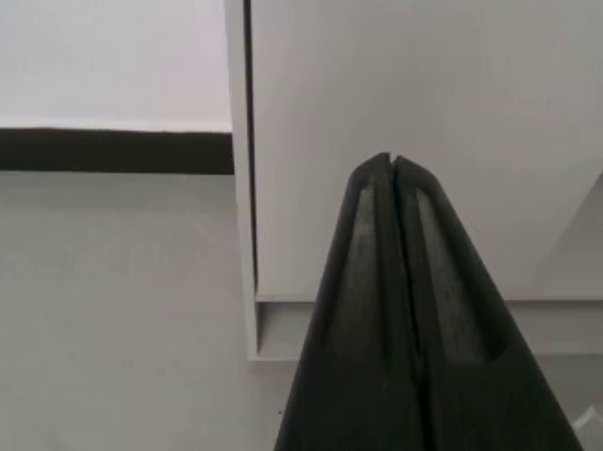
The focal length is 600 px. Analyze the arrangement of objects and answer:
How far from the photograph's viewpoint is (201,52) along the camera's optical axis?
0.690 m

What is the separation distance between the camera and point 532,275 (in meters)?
0.573

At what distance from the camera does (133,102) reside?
29.43 inches

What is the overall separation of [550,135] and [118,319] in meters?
0.538

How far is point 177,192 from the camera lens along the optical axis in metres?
0.823

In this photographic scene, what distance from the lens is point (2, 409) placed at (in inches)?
26.51

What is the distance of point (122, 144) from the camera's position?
2.606ft

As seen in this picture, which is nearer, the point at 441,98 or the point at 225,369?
the point at 441,98

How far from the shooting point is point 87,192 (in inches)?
32.25

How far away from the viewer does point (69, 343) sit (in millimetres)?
716

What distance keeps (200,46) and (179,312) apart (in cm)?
31.7

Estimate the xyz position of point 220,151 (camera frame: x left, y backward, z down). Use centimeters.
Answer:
(10.8, -80.8, -10.0)

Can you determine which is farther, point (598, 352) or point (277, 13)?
point (598, 352)

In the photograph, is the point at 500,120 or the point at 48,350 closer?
the point at 500,120

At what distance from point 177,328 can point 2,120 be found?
0.344 meters

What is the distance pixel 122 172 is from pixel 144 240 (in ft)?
0.363

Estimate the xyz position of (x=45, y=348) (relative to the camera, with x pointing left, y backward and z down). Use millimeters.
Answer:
(294, -710, 142)

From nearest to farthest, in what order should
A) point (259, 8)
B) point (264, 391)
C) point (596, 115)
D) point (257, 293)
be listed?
point (259, 8), point (596, 115), point (257, 293), point (264, 391)

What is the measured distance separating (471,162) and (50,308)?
54.1cm

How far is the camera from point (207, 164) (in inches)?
32.40

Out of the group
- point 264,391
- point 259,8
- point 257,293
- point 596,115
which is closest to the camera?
point 259,8

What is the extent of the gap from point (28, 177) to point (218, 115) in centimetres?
28.4

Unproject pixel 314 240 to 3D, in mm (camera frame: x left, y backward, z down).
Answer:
(-11, -503, 12)
